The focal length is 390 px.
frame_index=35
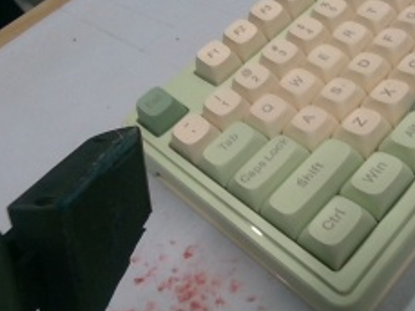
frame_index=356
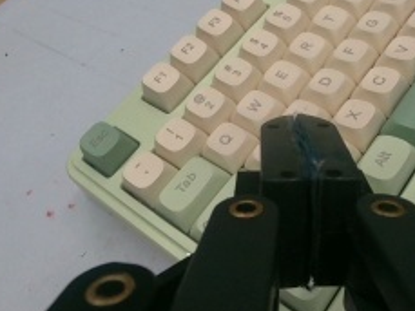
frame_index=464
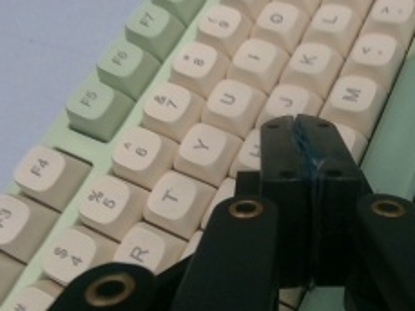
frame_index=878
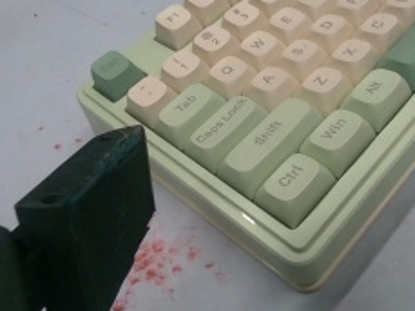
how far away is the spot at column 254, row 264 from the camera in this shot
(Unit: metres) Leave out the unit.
0.141
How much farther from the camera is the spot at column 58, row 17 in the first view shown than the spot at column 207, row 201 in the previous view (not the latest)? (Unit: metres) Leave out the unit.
0.272
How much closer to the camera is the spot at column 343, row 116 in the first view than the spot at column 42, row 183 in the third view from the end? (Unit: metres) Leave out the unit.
0.074
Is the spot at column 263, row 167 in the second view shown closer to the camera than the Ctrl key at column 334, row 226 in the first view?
yes
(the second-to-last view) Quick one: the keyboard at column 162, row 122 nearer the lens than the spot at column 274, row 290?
no
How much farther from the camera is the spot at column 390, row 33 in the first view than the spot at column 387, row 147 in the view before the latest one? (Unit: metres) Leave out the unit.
0.061
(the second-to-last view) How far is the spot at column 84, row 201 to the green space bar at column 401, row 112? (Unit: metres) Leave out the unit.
0.101
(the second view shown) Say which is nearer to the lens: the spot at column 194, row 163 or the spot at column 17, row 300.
spot at column 194, row 163
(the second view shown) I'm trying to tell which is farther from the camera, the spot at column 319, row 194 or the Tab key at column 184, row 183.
Tab key at column 184, row 183
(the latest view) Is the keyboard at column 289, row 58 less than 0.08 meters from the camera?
no
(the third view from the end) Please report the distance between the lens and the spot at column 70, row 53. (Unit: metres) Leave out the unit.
0.297
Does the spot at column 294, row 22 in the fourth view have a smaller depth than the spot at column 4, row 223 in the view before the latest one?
no
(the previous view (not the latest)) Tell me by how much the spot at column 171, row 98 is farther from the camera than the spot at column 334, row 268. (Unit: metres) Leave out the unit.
0.054
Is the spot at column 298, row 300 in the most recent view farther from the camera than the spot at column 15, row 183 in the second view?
no
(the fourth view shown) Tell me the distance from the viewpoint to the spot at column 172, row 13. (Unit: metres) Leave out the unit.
0.194
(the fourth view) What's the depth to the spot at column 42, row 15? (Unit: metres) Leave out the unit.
0.339
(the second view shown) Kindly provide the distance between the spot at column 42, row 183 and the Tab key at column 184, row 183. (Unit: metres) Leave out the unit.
0.112
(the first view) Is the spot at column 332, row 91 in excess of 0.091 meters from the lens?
yes
